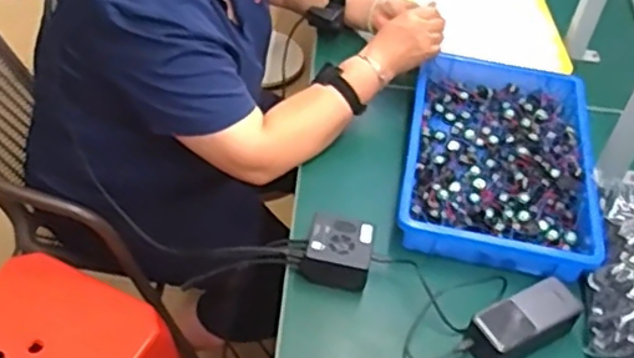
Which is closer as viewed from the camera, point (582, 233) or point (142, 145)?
point (582, 233)

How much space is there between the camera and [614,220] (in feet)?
2.81

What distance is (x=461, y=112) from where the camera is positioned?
106.4cm

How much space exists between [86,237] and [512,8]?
2.682 ft

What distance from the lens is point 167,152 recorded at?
1025 mm

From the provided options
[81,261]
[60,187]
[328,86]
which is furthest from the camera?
[81,261]

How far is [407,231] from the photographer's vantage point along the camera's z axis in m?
0.87

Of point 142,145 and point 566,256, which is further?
point 142,145

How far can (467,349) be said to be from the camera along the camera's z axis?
2.579 feet

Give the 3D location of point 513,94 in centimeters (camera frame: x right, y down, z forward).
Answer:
(29.2, -12.6, 106.2)

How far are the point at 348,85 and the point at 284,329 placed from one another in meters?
0.37

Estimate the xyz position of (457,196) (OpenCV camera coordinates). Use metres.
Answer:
(0.182, 0.023, 0.924)

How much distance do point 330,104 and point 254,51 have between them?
0.21m

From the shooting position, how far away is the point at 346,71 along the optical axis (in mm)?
988

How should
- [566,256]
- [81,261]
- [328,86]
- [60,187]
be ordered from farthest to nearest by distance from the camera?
[81,261]
[60,187]
[328,86]
[566,256]

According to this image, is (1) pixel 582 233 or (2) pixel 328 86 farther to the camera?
(2) pixel 328 86

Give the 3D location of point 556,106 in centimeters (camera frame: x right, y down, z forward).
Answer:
(34.3, -10.4, 102.9)

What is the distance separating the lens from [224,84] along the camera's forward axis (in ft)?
3.03

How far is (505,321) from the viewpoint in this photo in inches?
30.76

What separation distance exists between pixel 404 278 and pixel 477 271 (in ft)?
0.31

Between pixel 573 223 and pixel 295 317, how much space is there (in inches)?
14.72

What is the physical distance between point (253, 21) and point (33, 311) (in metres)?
0.56

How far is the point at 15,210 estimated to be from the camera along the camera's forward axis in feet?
4.02
